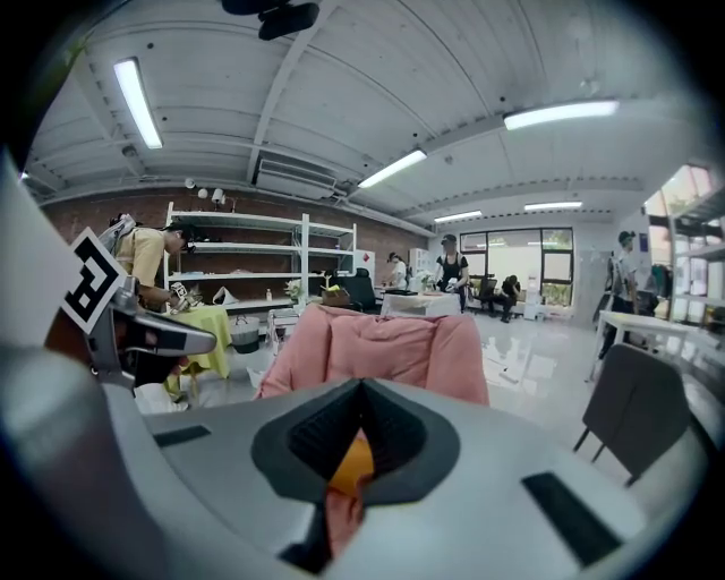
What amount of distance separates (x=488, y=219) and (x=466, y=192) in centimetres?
182.3

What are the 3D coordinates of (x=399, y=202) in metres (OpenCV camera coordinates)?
(0.902, -2.280, 3.931)

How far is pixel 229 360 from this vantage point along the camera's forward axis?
168.4cm

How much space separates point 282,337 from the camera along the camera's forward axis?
1073mm

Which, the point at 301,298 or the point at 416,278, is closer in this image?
the point at 301,298

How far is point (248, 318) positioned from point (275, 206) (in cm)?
205.9

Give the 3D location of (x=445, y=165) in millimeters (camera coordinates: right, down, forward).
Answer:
(1384, -2143, 2323)

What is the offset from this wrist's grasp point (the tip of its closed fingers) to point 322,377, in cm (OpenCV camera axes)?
(-13.4, 23.8, 44.6)

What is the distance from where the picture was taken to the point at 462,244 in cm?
487.7

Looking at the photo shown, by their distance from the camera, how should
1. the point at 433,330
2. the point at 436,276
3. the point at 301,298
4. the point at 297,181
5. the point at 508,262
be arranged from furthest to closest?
1. the point at 508,262
2. the point at 297,181
3. the point at 436,276
4. the point at 301,298
5. the point at 433,330

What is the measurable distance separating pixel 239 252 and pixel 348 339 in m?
2.835

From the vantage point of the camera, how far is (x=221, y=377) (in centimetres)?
133.6

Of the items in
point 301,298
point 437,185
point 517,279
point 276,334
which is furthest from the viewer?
point 517,279

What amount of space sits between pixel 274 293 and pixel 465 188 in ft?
14.119

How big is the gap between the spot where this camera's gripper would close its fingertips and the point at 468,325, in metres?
0.492

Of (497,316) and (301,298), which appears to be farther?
(497,316)

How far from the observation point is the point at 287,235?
2923 mm

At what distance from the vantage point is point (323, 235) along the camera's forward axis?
11.059 feet

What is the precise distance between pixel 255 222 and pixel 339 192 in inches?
65.49

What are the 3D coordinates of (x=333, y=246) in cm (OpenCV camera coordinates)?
(-62.7, -100.8, 355.2)

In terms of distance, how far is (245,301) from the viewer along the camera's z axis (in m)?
2.335

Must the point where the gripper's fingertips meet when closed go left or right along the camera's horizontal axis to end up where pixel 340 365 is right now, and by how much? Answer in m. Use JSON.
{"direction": "left", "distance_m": 0.071}

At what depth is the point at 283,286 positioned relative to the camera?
2971 millimetres

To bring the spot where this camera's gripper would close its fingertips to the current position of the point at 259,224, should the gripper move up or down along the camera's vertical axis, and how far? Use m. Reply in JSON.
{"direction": "up", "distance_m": 1.172}

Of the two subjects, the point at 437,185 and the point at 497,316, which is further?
the point at 497,316

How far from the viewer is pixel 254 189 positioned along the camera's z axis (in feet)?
7.802

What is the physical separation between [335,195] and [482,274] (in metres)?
4.610
